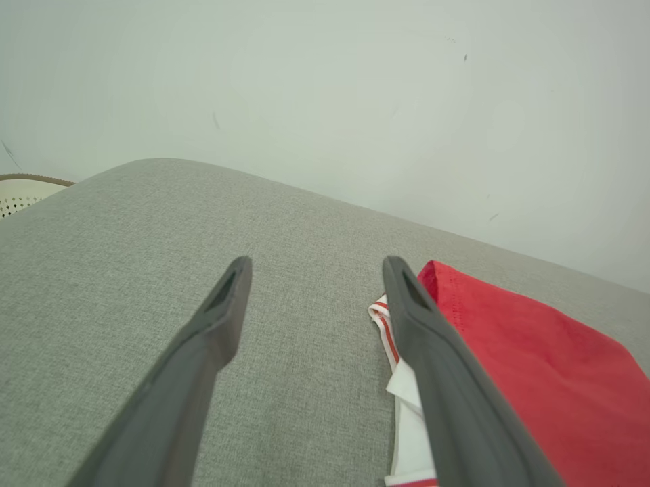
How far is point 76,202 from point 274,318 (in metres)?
0.240

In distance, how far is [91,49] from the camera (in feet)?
1.711

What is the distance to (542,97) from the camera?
527 millimetres

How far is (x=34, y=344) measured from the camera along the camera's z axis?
176 millimetres

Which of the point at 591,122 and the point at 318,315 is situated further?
the point at 591,122

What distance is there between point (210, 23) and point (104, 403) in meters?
0.556

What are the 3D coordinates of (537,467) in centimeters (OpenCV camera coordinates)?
(3.3, 3.5, 5.1)

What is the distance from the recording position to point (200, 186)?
38.2 cm

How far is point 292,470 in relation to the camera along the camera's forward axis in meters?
0.164

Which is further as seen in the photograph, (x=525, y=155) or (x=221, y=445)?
(x=525, y=155)

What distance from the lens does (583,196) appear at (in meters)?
0.597

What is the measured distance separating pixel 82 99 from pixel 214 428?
656 mm

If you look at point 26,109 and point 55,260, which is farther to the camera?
point 26,109

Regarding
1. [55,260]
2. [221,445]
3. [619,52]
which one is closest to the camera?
[221,445]

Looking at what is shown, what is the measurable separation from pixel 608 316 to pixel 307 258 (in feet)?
1.147

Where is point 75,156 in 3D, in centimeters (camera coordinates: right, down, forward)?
(-49.2, -17.1, 60.9)

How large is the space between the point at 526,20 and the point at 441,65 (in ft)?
0.443

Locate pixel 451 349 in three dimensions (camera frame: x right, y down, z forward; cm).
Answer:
(2.7, 2.3, 7.2)

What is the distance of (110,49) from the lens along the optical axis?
0.521 m

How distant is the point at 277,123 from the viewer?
0.566m

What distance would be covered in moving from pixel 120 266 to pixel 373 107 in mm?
456

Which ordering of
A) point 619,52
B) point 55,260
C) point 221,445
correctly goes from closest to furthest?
point 221,445 < point 55,260 < point 619,52

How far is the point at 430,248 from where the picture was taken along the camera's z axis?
389 millimetres
